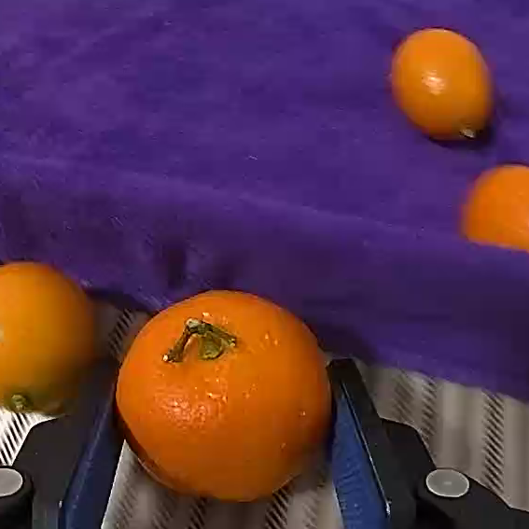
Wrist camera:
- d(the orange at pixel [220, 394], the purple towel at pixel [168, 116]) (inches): 4
